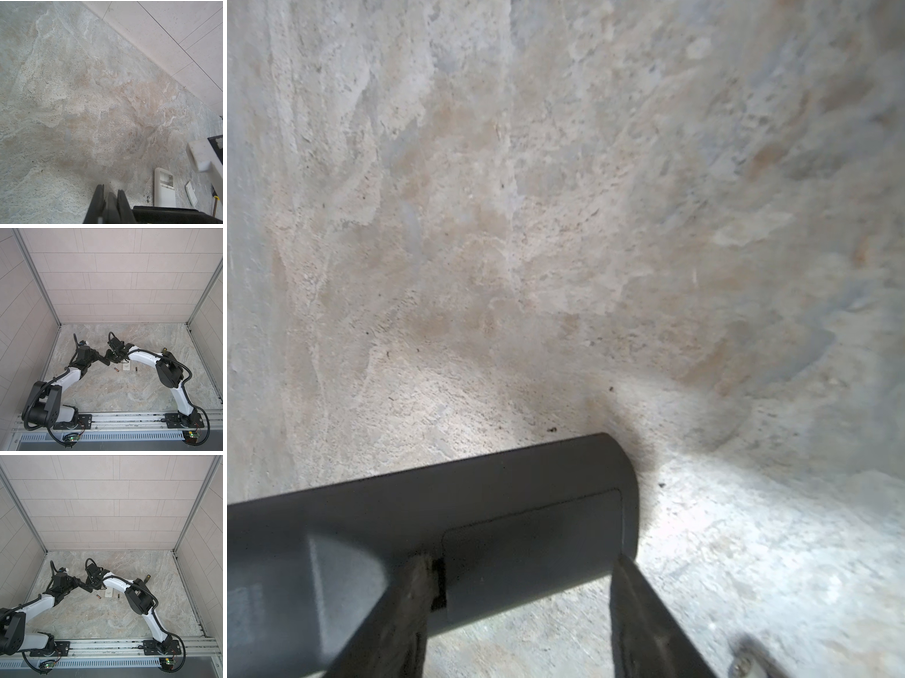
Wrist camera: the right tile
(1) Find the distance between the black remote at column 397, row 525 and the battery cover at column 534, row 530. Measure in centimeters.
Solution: 3.6
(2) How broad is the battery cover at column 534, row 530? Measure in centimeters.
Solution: 2.4
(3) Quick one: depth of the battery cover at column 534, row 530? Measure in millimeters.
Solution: 106
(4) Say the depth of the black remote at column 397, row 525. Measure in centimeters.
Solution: 9.6
